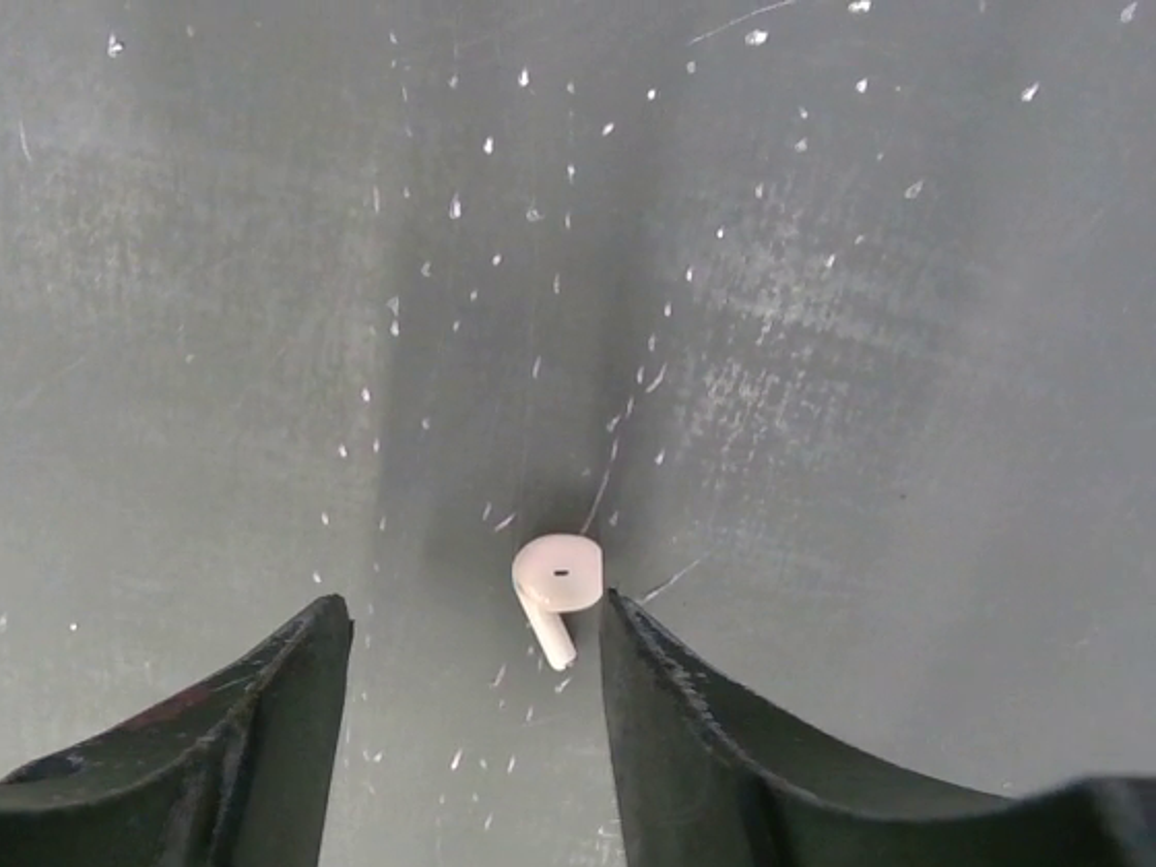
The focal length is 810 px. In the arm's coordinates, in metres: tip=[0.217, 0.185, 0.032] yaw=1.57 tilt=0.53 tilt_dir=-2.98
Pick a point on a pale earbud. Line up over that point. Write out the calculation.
Pale earbud: at (558, 568)
Where the gripper would land: (486, 565)
Offset right in the picture ≈ 0.015 m
Offset up in the picture ≈ 0.004 m
Picture right, in the arm's axes = (cos(yaw), sin(yaw)) = (cos(1.57), sin(1.57)) = (0.001, 1.000)
Picture up, in the arm's axes = (-sin(yaw), cos(yaw)) = (-1.000, 0.001)
Move = offset right × picture right + offset up × picture up = 0.015 × (0.001, 1.000) + 0.004 × (-1.000, 0.001) = (-0.004, 0.015) m
New position = tip + move = (0.217, 0.185) + (-0.004, 0.015) = (0.213, 0.200) m
Length of the move = √((-0.004)² + 0.015²) = 0.016 m
Already lined up (within 0.02 m)? 0.016 < 0.02, so yes
